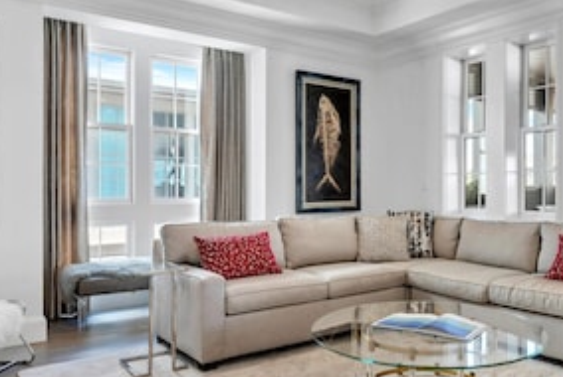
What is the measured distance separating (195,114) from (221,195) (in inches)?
36.8

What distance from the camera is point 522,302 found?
367 centimetres

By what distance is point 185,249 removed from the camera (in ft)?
14.4

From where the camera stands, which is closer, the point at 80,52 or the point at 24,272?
the point at 24,272

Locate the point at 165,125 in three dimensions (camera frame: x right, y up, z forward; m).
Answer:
(-1.14, 0.64, 6.29)

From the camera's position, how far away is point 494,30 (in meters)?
5.06

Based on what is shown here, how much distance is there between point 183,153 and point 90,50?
1304mm

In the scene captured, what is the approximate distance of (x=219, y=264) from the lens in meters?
4.25

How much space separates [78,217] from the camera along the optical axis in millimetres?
5644

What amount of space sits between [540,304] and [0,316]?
325 cm

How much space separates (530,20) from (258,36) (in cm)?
251

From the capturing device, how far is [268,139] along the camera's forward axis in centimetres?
584

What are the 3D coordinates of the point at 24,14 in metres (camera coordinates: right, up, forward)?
(-1.81, 1.25, 4.59)

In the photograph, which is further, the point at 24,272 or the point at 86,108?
the point at 86,108

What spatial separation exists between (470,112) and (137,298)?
3780 millimetres

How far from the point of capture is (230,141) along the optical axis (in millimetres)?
6234

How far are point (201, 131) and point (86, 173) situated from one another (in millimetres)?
1166

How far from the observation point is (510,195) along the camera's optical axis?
506cm

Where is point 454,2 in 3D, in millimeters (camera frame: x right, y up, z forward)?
(1504, 1592, 4867)

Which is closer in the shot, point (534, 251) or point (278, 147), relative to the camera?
point (534, 251)

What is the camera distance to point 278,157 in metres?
5.90
